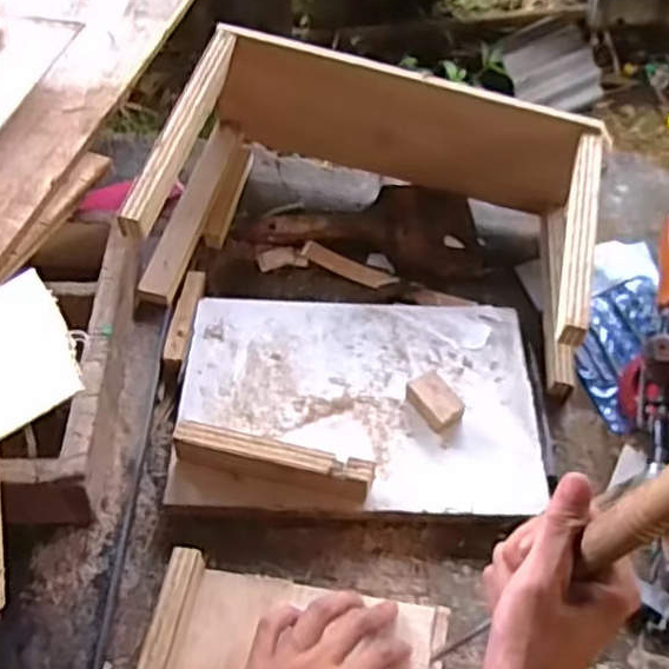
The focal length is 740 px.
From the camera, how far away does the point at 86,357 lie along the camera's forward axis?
54.4cm

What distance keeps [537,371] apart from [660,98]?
2.312m

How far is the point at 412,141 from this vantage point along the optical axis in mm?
731

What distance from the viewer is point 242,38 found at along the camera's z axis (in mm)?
672

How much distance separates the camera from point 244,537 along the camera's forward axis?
0.555 m

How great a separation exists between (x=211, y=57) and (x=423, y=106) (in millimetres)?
201

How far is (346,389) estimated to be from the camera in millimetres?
606

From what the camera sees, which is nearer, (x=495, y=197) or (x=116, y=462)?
(x=116, y=462)

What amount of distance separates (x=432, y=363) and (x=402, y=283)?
0.358 ft

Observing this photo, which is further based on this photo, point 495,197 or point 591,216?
point 495,197

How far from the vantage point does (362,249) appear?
2.370ft

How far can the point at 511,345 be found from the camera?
2.092 feet

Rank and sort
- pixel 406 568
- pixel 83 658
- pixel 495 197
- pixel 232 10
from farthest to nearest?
1. pixel 232 10
2. pixel 495 197
3. pixel 406 568
4. pixel 83 658

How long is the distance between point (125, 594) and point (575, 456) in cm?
35.5

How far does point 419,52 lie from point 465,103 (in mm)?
2018

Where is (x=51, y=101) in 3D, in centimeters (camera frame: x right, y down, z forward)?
(-25.8, -21.3, 68.0)

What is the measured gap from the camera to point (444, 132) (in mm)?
709

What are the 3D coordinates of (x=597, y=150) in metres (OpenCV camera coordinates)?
(0.229, -0.161, 0.631)

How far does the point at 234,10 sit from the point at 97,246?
1887 millimetres

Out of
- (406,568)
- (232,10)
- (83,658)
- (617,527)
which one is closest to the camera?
(617,527)

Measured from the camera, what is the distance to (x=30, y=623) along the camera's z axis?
491 millimetres

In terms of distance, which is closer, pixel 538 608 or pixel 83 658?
pixel 538 608

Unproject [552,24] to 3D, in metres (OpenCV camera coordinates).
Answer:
(0.713, -1.012, 2.345)
